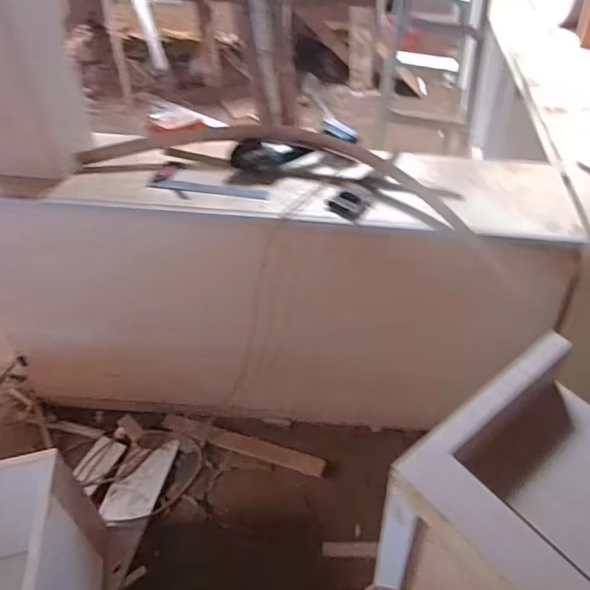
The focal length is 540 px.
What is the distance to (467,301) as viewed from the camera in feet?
5.473

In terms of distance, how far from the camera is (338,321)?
184.0 centimetres

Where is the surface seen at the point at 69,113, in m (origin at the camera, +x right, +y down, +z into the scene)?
(-0.566, -0.470, 1.503)

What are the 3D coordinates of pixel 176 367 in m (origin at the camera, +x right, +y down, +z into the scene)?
(-0.397, 0.256, 2.005)

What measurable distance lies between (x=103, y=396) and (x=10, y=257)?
56.3 cm

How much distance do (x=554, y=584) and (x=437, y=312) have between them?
3.848 ft

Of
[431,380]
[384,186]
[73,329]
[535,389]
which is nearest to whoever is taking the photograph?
[535,389]

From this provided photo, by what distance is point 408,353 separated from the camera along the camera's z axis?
5.960 ft

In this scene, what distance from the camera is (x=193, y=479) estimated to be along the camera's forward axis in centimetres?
188.6

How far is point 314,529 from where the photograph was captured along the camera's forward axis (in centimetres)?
182.4

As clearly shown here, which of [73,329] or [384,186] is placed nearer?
[384,186]

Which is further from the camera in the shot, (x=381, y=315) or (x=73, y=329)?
(x=73, y=329)

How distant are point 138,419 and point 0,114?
1060 millimetres

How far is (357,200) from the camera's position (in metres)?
1.372

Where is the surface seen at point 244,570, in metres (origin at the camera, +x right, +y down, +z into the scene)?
(-0.143, 0.877, 1.790)

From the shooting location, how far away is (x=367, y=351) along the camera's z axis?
72.72 inches

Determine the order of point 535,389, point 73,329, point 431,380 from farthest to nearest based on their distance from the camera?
point 73,329 → point 431,380 → point 535,389

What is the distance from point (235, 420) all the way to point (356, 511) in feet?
1.684

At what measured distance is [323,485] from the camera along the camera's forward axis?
186.0 cm

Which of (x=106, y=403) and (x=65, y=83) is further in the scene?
(x=106, y=403)

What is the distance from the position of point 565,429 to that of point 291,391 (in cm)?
111.2

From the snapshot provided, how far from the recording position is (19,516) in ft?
6.384

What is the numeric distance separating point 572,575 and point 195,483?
146.0 centimetres
